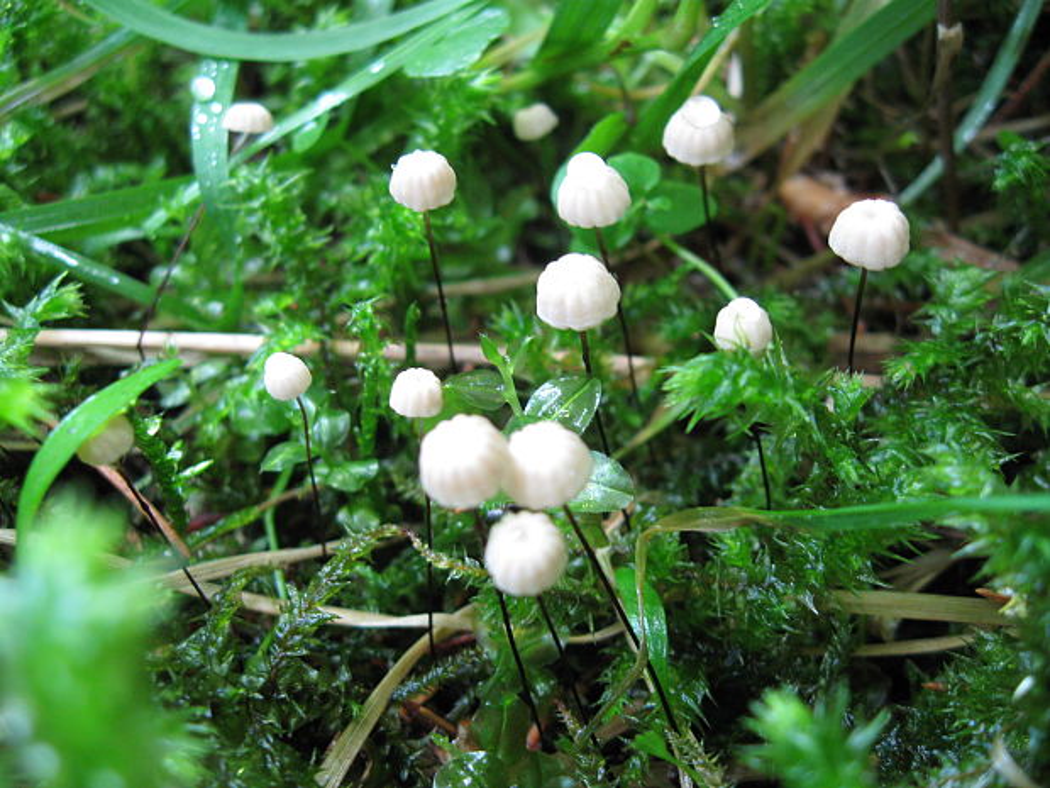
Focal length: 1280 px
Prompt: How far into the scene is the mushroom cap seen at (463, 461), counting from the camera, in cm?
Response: 10 cm

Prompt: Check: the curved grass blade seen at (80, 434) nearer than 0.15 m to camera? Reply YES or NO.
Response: YES

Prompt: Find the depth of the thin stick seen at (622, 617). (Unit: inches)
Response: 5 in

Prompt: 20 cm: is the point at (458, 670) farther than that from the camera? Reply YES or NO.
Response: NO

